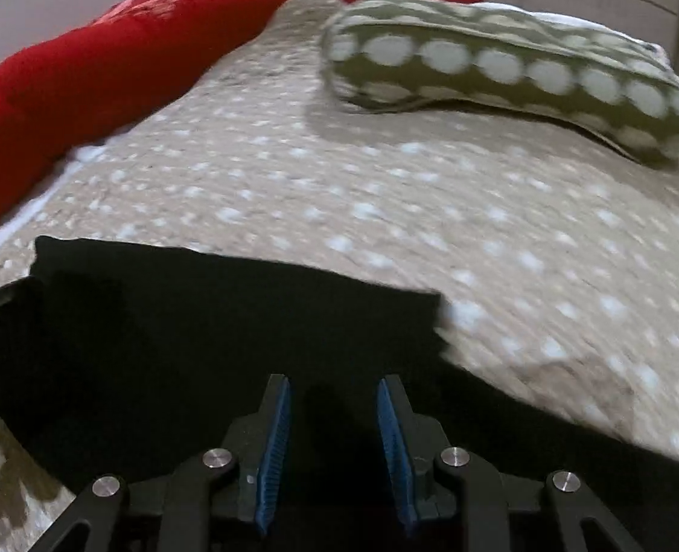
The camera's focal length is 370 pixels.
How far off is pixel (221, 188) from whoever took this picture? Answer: 0.284 m
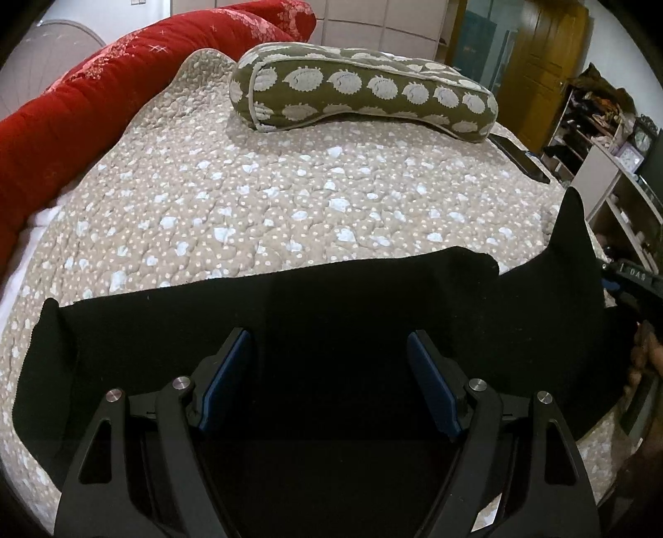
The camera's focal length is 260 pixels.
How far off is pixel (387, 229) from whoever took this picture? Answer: 0.194 m
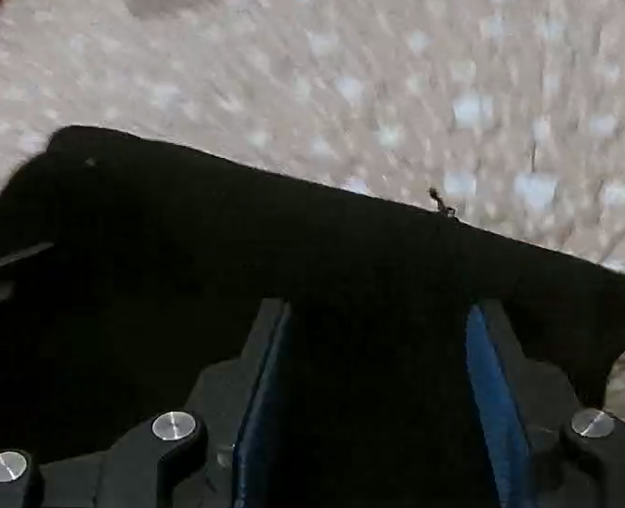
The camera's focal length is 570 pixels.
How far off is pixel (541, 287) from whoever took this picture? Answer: 0.129 m
